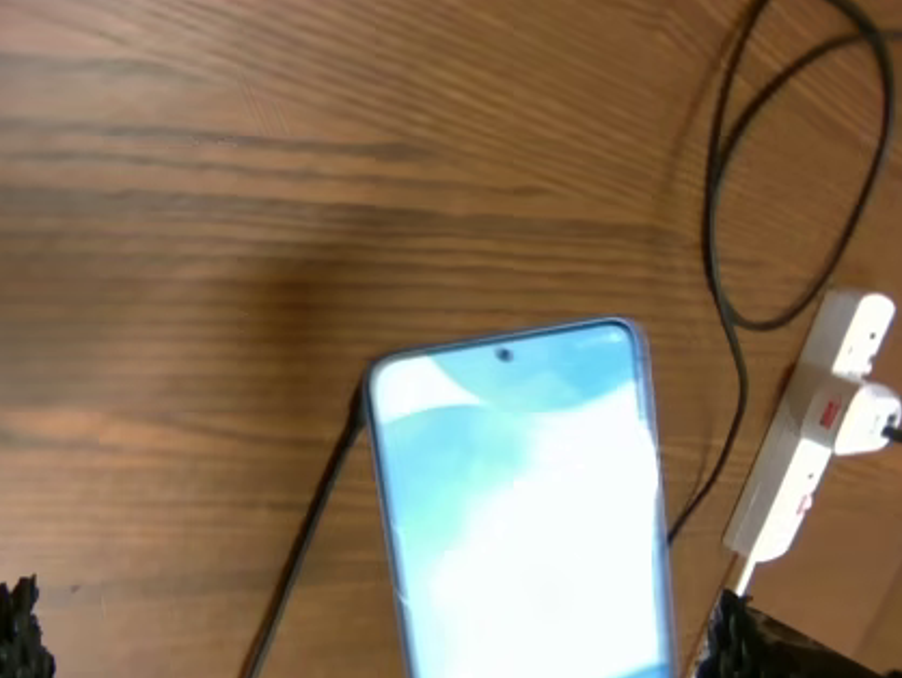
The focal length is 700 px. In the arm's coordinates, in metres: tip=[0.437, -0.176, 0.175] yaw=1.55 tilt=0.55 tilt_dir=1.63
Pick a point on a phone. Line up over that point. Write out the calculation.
Phone: pixel (512, 415)
Spot straight below the gripper: (96, 302)
Error right in the picture ≈ 0.077 m
Error up in the picture ≈ -0.010 m
Picture right, in the arm's axes = (cos(yaw), sin(yaw)) = (cos(1.55), sin(1.55)) = (0.021, 1.000)
Picture up, in the arm's axes = (-sin(yaw), cos(yaw)) = (-1.000, 0.021)
Move = error right * picture right + error up * picture up = 0.077 * (0.021, 1.000) + (-0.010) * (-1.000, 0.021) = (0.012, 0.077) m
Goal = tip + move = (0.437, -0.176) + (0.012, 0.077) = (0.449, -0.099) m
Distance to move = sqrt(0.012^2 + 0.077^2) = 0.078 m
Already lined up (within 0.02 m)? 0.078 >= 0.02, so no
